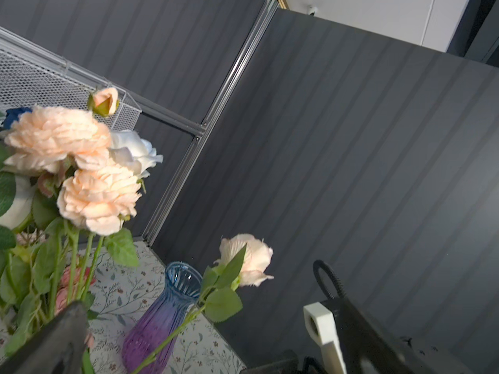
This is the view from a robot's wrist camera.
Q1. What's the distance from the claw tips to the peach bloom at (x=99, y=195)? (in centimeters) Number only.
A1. 16.2

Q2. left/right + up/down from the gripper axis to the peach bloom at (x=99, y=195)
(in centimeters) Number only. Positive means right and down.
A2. -9.2, 3.5

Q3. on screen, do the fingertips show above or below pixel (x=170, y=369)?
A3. above

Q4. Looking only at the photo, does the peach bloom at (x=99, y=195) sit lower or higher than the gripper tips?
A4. higher

